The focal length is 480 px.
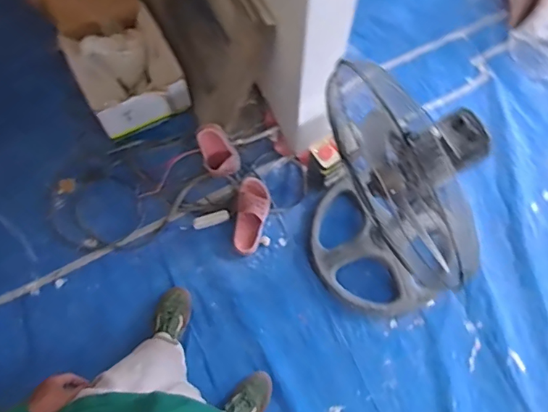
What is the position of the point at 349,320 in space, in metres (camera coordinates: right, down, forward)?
(0.239, 0.366, 1.536)

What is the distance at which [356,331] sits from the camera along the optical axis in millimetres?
1526

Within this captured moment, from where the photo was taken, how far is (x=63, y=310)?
1.53 m

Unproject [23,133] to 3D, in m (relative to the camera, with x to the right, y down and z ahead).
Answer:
(-0.912, -0.263, 1.756)

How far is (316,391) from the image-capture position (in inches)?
57.72

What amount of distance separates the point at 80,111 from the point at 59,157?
0.20 metres

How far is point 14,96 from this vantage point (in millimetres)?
1834

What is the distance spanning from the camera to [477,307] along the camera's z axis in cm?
157.4

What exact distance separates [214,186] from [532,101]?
1.20m

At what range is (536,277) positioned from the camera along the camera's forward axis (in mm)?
1543

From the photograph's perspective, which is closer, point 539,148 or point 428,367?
point 428,367

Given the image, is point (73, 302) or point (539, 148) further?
point (539, 148)

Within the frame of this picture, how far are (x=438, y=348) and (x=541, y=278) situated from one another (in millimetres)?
431

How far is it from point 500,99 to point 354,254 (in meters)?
0.82

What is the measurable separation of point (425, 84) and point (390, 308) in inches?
32.93

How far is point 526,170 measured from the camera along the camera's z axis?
1.68 meters

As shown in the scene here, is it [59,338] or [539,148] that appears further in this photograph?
[539,148]

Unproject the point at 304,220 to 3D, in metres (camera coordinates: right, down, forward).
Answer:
(0.105, 0.051, 1.648)

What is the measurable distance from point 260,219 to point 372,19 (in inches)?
36.44

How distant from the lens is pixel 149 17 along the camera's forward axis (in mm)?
1743

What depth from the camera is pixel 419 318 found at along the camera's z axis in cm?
153.1
